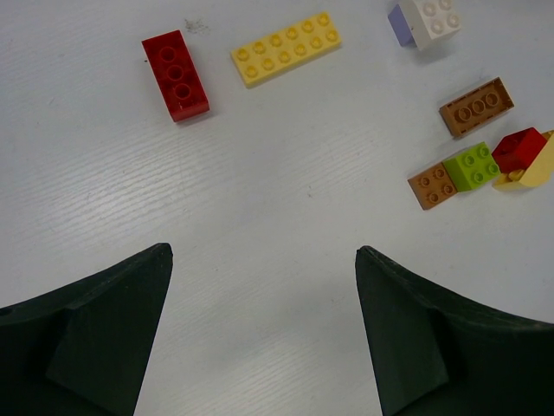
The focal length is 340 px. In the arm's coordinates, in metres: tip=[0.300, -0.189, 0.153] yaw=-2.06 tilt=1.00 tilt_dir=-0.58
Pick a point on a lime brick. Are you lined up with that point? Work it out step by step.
Lime brick: at (470, 168)
Spot straight below the gripper: (243, 251)
Offset right in the image ≈ 0.188 m
Offset up in the image ≈ 0.071 m
Image right, in the arm's axes = (cos(yaw), sin(yaw)) = (cos(-2.06), sin(-2.06)) = (-0.470, -0.883)
Image up, in the arm's axes = (-sin(yaw), cos(yaw)) = (0.883, -0.470)
Move = offset right × image right + offset up × image up = 0.188 × (-0.470, -0.883) + 0.071 × (0.883, -0.470) = (-0.026, -0.199) m
Target = tip + move = (0.300, -0.189) + (-0.026, -0.199) = (0.274, -0.388) m
Distance to move = √((-0.026)² + (-0.199)²) = 0.201 m
Lined up (within 0.02 m)? 0.201 ≥ 0.02, so no
